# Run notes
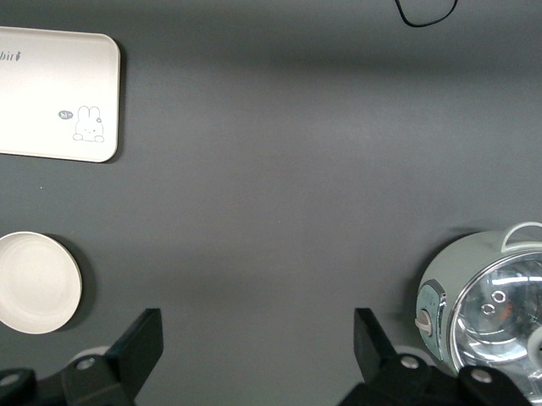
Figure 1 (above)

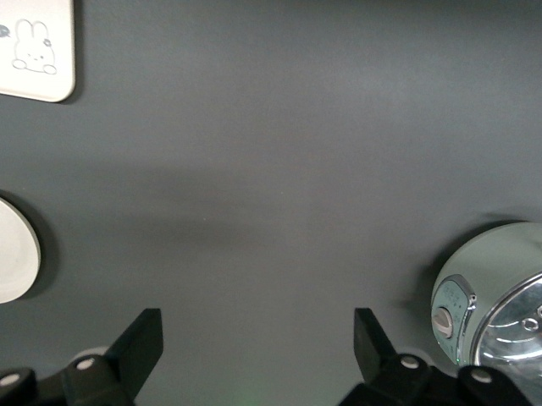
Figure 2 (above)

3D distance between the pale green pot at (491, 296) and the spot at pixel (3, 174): 691mm
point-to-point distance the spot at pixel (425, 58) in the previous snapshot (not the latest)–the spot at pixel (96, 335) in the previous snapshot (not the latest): 790mm
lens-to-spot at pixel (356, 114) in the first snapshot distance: 557mm
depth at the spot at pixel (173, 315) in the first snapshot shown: 625mm
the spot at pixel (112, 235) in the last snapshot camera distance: 514mm
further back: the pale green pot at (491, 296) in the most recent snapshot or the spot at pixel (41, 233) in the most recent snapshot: the spot at pixel (41, 233) in the most recent snapshot
